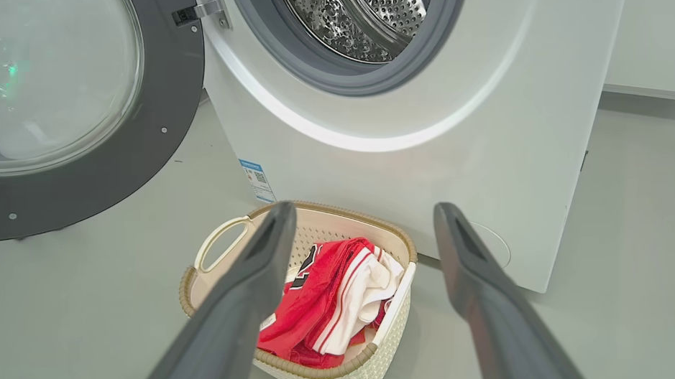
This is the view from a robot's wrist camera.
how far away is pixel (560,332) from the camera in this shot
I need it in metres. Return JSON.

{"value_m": 0.482}

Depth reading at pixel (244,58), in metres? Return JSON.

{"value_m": 0.551}

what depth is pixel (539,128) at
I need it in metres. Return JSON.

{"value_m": 0.368}

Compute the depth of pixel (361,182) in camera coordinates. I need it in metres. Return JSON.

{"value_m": 0.564}

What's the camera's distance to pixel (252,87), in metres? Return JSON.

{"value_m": 0.562}

